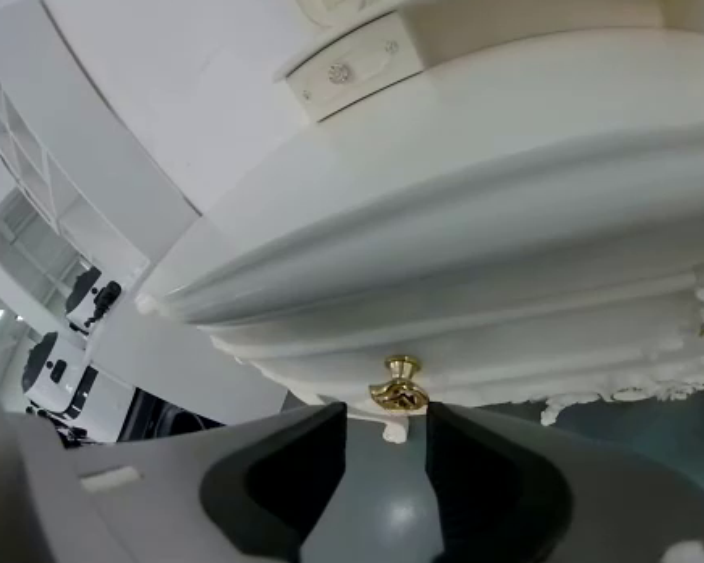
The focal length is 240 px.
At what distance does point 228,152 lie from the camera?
56.8cm

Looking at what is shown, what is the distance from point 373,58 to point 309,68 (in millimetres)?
83

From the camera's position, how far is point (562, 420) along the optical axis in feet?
1.39

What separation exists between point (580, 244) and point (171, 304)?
0.16 metres

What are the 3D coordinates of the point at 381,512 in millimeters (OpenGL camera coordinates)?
(63, -661, -537)

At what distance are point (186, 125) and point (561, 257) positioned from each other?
2.645 feet

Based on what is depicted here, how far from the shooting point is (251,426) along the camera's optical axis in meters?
0.07

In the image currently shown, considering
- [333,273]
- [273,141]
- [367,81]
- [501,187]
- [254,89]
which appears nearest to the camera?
[501,187]

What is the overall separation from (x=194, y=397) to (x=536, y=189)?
0.99 m

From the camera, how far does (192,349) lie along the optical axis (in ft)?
2.47

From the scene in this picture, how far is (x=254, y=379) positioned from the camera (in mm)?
923

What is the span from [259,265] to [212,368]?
0.92m

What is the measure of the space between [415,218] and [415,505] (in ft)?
2.57

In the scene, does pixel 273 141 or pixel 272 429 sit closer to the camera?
pixel 272 429

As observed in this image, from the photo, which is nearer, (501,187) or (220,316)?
(501,187)

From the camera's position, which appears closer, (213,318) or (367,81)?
(213,318)

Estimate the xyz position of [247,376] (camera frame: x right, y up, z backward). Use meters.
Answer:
(-0.414, -0.368, -0.903)

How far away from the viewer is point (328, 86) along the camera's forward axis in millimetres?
261

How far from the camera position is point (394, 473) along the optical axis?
591mm

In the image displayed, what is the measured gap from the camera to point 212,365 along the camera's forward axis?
79.9 cm

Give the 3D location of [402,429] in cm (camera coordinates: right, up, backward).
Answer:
(13.0, -40.9, -59.6)

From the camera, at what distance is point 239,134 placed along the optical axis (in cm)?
51.5

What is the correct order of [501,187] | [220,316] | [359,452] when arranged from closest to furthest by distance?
[501,187]
[220,316]
[359,452]
